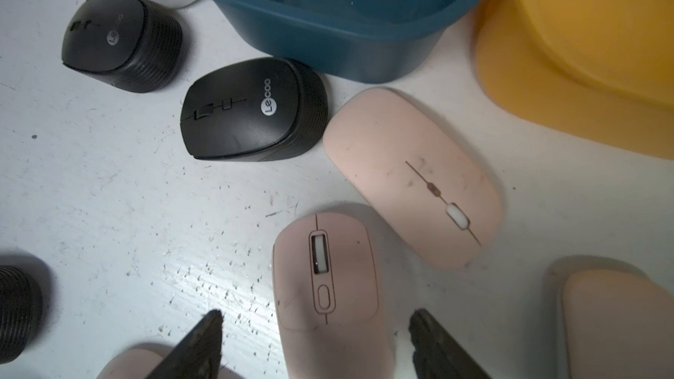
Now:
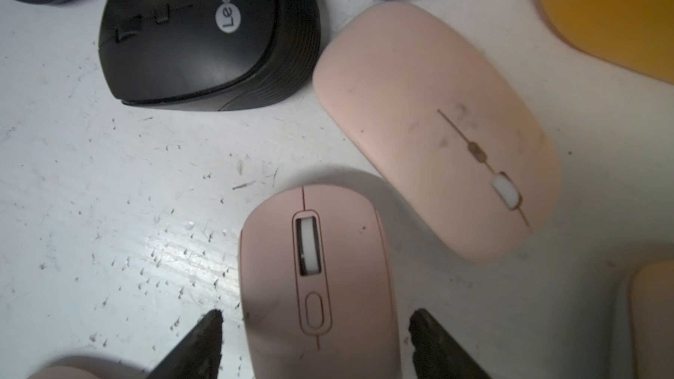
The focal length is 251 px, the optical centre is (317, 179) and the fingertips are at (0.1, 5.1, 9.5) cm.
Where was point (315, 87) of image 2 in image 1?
[324, 145]
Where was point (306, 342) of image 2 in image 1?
[318, 318]
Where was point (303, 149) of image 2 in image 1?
[316, 187]
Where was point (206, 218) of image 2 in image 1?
[246, 238]
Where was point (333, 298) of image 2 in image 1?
[337, 289]
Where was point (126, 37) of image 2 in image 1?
[201, 117]
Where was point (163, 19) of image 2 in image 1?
[227, 107]
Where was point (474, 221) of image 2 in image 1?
[436, 237]
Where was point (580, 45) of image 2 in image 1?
[513, 111]
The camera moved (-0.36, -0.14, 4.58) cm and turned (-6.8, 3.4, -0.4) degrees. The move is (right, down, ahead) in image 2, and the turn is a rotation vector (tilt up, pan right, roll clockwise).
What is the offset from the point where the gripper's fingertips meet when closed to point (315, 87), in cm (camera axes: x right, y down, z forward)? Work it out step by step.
Match in image 1: (324, 145)
Lens distortion: small, but non-square pixels can throw off triangulation
Depth ≈ 10.6 cm
Right of the camera ≈ -0.1 cm
Down from the camera ≈ -3.6 cm
Offset = (right, down, depth) - fingertips = (-0.1, -3.6, 10.6) - (0.1, 5.1, 9.5) = (-0.2, -8.7, 1.1) cm
Would closing now pinch that exact spot? no
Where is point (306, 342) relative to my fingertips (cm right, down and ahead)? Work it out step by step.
Match in image 1: (318, 318)
Lens distortion: small
With the camera's turn undone = (318, 318) rotated by (6.8, -3.4, 0.4) degrees = (303, 281)
Disparity in y = 281 - 342 = -61 px
Pixels from centre = 281 - 179 = 102 px
Depth = (focal length · move down - pixels from centre · move ahead) / disparity = (251 · (-0.14) - 102 · 4.58) / (-61) = (-35.14 - 467.16) / (-61) = -502.3 / (-61) = 8.2 cm
Right of the camera ≈ -0.4 cm
Down from the camera ≈ 5.0 cm
Offset = (right, down, depth) - fingertips = (-0.4, 5.0, 8.2) - (0.1, 5.1, 9.5) = (-0.5, -0.1, -1.3) cm
Would closing now pinch that exact spot? yes
